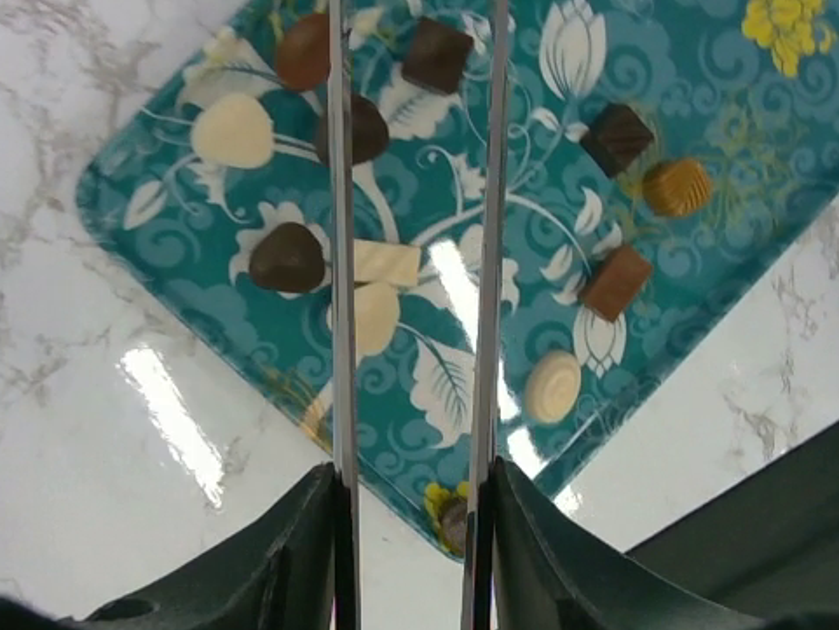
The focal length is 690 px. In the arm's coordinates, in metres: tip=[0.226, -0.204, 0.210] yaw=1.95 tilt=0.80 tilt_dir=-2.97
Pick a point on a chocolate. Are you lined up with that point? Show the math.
Chocolate: pixel (438, 51)
Spot straight below the gripper: (336, 395)
Gap right in the image ≈ 0.044 m
Gap up in the image ≈ 0.155 m
Image right, in the arm's axes = (cos(yaw), sin(yaw)) = (cos(1.95), sin(1.95)) = (-0.370, 0.929)
Image up, in the arm's axes = (-sin(yaw), cos(yaw)) = (-0.929, -0.370)
Move = gap right × image right + gap up × image up = 0.044 × (-0.370, 0.929) + 0.155 × (-0.929, -0.370) = (-0.160, -0.016) m
New position = tip + move = (0.226, -0.204) + (-0.160, -0.016) = (0.066, -0.220) m
Distance to move = √((-0.160)² + (-0.016)²) = 0.161 m
Lined up (within 0.02 m)? 0.161 ≥ 0.02, so no
